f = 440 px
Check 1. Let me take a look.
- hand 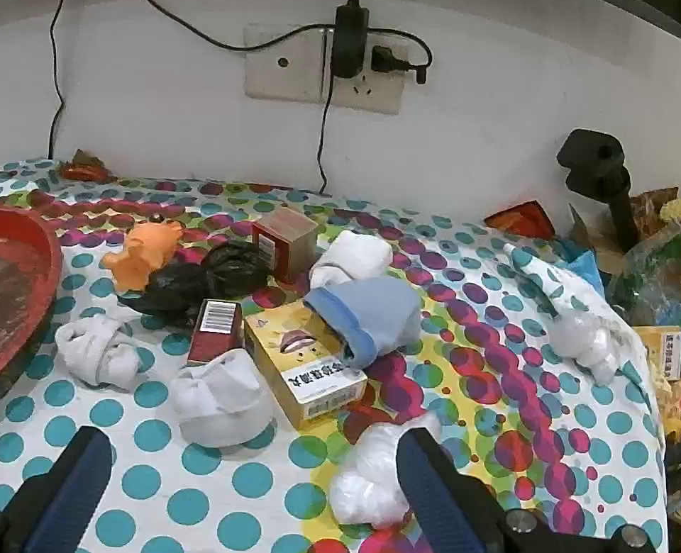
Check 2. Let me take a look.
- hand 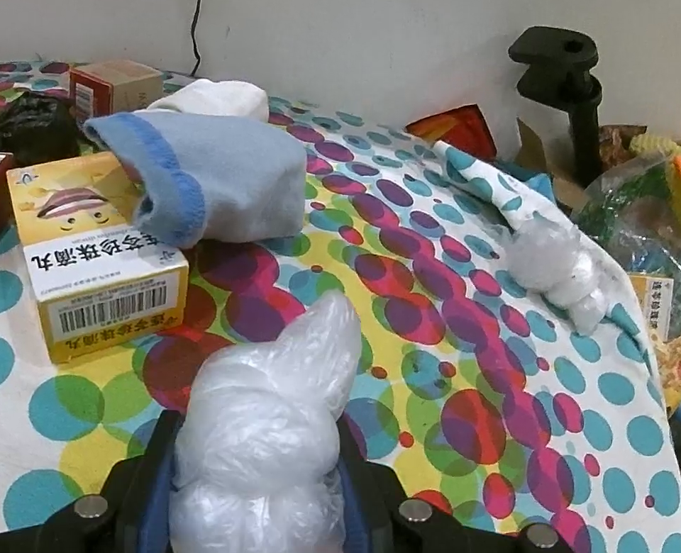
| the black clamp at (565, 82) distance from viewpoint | 12 in |
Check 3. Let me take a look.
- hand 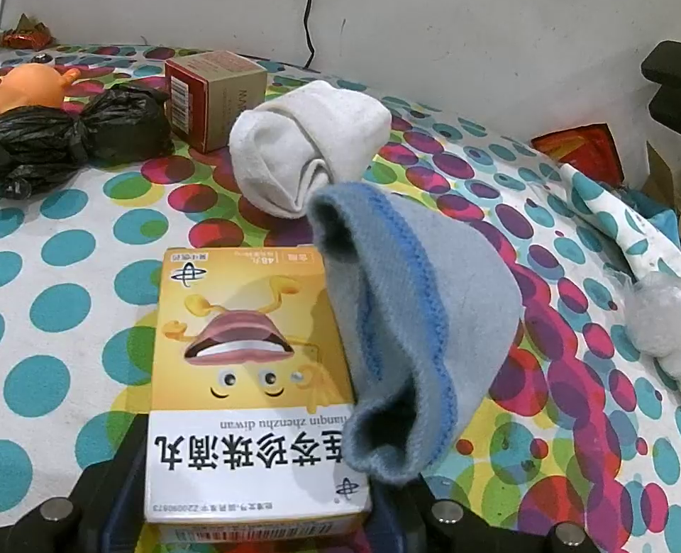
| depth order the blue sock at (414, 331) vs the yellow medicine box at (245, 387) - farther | The yellow medicine box |
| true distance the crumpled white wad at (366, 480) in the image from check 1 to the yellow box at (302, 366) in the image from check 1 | 3 in |
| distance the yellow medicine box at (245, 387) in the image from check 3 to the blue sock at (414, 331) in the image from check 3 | 2 in |
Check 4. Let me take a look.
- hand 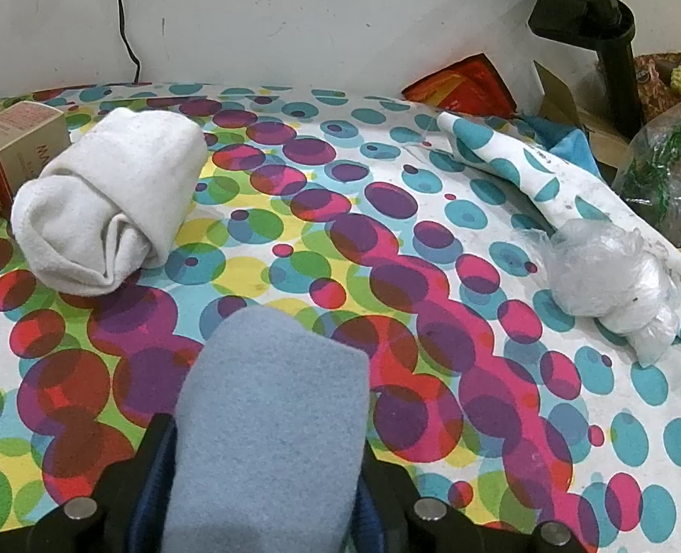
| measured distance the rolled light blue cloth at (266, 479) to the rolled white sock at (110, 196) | 4 in |
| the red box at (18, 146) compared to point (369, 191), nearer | The red box at (18, 146) |
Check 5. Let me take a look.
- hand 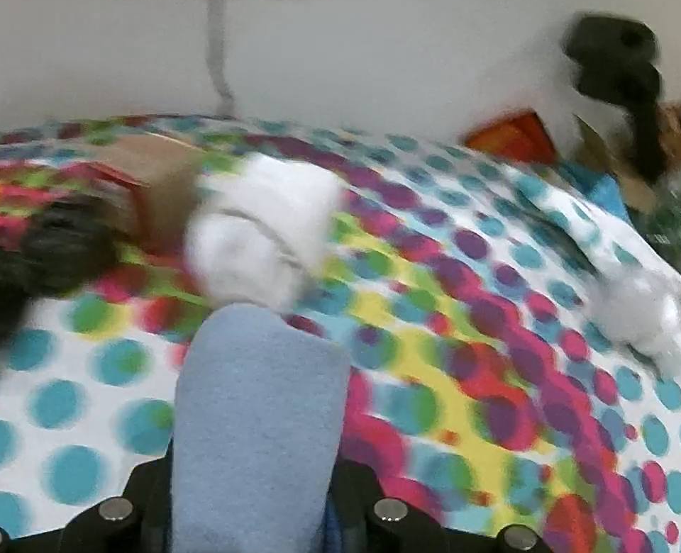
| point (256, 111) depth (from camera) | 13 in |
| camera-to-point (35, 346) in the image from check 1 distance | 11 in |
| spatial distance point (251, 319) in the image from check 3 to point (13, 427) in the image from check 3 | 3 in |
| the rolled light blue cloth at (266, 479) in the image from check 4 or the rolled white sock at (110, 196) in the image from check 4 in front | The rolled light blue cloth |
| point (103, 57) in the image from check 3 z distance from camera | 13 in |
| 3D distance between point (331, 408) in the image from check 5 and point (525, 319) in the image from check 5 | 6 in |
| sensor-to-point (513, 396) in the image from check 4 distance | 6 in |
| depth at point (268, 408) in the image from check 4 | 3 in |
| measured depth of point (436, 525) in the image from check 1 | 3 in |
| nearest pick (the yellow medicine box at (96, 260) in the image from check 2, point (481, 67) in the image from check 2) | The yellow medicine box at (96, 260) in the image from check 2 |
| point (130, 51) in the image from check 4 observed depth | 10 in |
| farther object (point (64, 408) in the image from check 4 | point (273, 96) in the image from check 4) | Point (273, 96) in the image from check 4 |
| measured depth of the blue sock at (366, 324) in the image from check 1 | 11 in |
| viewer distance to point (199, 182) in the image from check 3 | 8 in |
